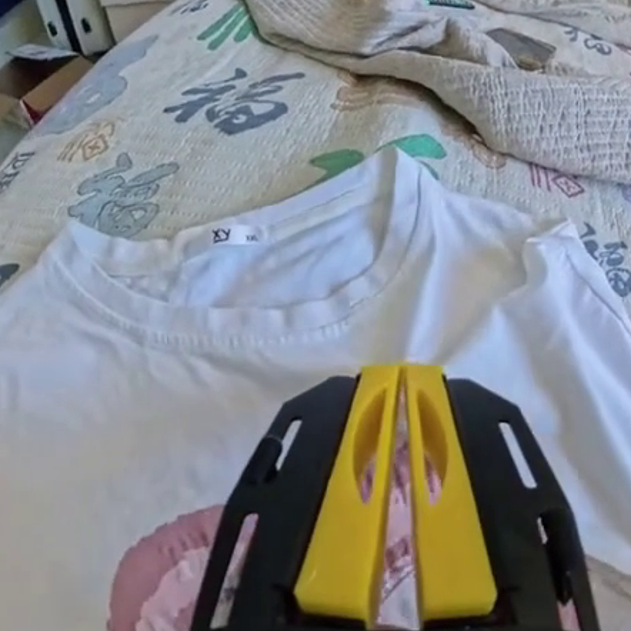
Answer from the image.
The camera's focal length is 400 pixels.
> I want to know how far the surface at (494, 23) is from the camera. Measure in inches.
17.9 in
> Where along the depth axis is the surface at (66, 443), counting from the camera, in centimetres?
20.3 cm
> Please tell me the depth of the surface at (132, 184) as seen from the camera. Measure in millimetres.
294 mm
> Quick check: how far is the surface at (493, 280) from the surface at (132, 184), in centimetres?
27.5 cm
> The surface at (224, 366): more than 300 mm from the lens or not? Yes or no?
no
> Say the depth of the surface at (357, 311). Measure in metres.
0.228 m
